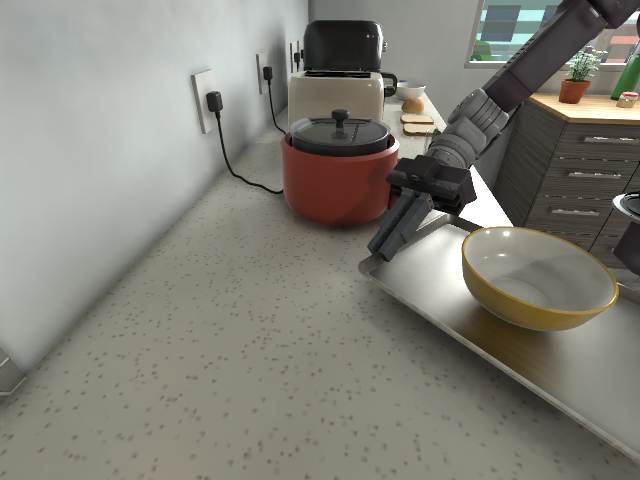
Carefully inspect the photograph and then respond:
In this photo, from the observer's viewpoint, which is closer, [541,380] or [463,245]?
[541,380]

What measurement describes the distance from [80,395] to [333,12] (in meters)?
1.957

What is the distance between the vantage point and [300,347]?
385mm

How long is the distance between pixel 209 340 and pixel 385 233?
26.7 centimetres

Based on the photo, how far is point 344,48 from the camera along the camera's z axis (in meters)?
1.119

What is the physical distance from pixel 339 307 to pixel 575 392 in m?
0.255

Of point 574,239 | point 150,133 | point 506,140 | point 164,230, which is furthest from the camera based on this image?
point 506,140

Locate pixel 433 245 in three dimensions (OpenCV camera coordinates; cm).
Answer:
(17.1, 0.8, 49.2)

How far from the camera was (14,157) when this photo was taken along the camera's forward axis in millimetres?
327

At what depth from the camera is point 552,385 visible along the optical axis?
307mm

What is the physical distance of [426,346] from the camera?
0.386 meters

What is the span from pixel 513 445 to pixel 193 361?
331mm

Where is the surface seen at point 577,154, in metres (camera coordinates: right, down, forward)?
(1.148, -0.381, 1.456)

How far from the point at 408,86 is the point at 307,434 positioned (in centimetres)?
161.5

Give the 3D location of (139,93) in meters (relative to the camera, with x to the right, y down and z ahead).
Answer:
(-0.276, -0.224, 0.499)

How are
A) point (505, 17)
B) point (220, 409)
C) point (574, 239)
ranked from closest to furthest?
point (220, 409) < point (574, 239) < point (505, 17)

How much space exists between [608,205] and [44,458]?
2098mm

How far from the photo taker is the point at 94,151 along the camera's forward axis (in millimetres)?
424

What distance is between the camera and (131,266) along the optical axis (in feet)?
1.679

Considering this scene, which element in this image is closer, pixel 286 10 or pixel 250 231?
pixel 250 231

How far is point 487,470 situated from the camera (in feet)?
0.921

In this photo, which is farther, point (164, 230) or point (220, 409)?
point (164, 230)

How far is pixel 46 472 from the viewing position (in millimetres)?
279
